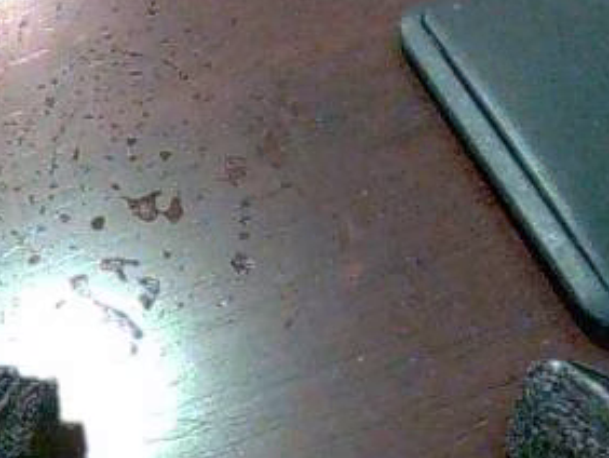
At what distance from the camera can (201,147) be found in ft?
0.448

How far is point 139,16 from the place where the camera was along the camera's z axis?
152mm

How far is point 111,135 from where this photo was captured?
13.8 centimetres

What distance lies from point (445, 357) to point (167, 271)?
4.0 centimetres

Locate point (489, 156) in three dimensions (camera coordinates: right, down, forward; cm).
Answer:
(2.6, -1.0, 13.2)

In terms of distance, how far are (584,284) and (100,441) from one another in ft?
0.220

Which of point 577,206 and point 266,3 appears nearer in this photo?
point 577,206

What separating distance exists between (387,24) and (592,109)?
35 millimetres

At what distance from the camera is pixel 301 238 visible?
12.7cm

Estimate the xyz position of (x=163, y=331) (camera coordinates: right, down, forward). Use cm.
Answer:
(-2.0, 1.4, 12.0)

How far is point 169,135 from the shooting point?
138 millimetres

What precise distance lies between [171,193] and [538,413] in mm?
62

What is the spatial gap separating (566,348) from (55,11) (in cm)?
10.0

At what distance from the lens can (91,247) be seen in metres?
0.128

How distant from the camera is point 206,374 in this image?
11.7 cm

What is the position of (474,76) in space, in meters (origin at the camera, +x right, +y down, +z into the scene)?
(0.025, -0.023, 0.139)

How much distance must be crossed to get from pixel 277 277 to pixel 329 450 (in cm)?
2.6

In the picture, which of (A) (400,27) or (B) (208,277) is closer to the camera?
(B) (208,277)

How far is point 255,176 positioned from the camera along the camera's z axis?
13.3 cm

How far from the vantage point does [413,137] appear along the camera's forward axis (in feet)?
0.449

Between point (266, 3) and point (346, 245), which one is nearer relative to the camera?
point (346, 245)
